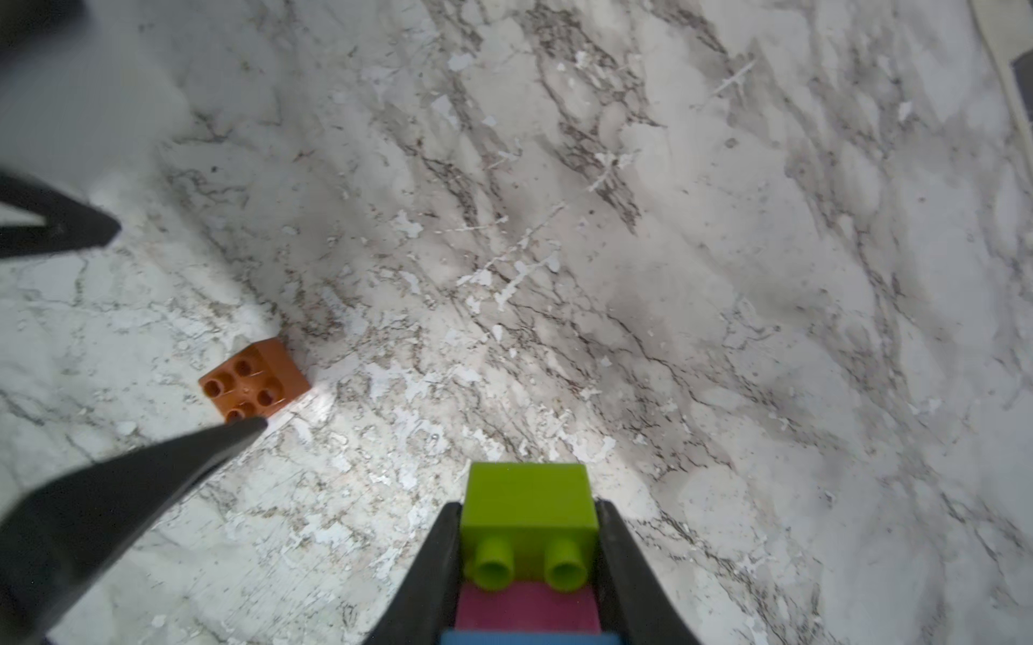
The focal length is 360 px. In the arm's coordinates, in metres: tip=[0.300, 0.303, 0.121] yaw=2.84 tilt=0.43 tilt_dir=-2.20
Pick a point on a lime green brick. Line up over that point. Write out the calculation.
Lime green brick: at (529, 522)
Where the gripper would land: (521, 527)
Gap right in the image ≈ -0.001 m
Gap up in the image ≈ 0.010 m
Image right, in the arm's axes = (cos(yaw), sin(yaw)) = (cos(2.84), sin(2.84)) = (-0.955, 0.297)
Image up, in the arm's axes = (-sin(yaw), cos(yaw)) = (-0.297, -0.955)
Move = gap right · image right + gap up · image up = -0.001 · (-0.955, 0.297) + 0.010 · (-0.297, -0.955) = (-0.002, -0.010) m
New position = tip + move = (0.300, 0.303) + (-0.002, -0.010) = (0.298, 0.293) m
Distance to move = √((-0.002)² + (-0.010)²) = 0.010 m
Lined up to begin with (within 0.02 m)? 0.010 < 0.02, so yes
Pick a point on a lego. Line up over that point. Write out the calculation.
Lego: at (260, 379)
Where the gripper would land: (521, 527)
Gap right in the image ≈ -0.111 m
Gap up in the image ≈ 0.020 m
Image right, in the arm's axes = (cos(yaw), sin(yaw)) = (cos(2.84), sin(2.84)) = (-0.955, 0.297)
Image up, in the arm's axes = (-sin(yaw), cos(yaw)) = (-0.297, -0.955)
Move = gap right · image right + gap up · image up = -0.111 · (-0.955, 0.297) + 0.020 · (-0.297, -0.955) = (0.100, -0.052) m
New position = tip + move = (0.300, 0.303) + (0.100, -0.052) = (0.400, 0.251) m
Distance to move = √(0.100² + (-0.052)²) = 0.113 m
Lined up to begin with (within 0.02 m)? 0.113 ≥ 0.02, so no
